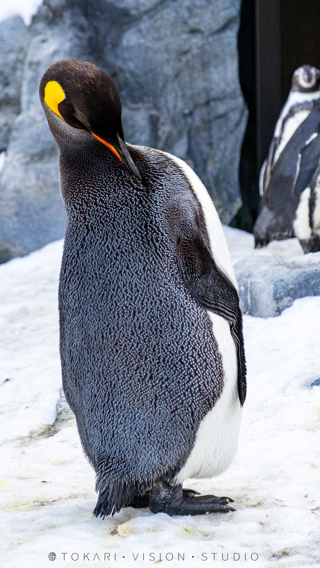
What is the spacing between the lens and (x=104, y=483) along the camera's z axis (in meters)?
2.71

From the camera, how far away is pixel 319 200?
25.9 feet

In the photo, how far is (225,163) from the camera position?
1130cm

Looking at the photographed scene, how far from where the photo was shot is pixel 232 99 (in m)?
10.9

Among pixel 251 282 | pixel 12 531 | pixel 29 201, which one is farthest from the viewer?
pixel 29 201

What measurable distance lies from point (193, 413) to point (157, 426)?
104 millimetres

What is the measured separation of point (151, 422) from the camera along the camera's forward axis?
2709 mm

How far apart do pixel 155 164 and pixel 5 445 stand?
1.63 meters

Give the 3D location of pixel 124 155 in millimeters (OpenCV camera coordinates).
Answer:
(-93, -341, 2752)

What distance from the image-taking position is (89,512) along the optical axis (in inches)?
113

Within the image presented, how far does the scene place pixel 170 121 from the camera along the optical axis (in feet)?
35.9

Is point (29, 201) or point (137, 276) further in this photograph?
point (29, 201)

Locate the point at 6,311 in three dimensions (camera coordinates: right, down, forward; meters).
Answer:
(-1.02, 0.19, 6.94)

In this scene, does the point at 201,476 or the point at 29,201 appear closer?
the point at 201,476

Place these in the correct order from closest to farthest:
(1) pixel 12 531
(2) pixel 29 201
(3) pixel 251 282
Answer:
(1) pixel 12 531 < (3) pixel 251 282 < (2) pixel 29 201

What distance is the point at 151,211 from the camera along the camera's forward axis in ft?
9.30

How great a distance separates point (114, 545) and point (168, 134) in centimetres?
885

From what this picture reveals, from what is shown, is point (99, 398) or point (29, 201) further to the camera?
point (29, 201)

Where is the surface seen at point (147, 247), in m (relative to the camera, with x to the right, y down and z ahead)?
(-0.03, -0.10, 2.79)

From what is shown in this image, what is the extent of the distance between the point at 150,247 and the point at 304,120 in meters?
6.58

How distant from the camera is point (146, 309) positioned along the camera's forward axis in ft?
9.02

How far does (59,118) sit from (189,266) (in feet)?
1.93

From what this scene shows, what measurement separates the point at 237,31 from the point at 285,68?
124 cm
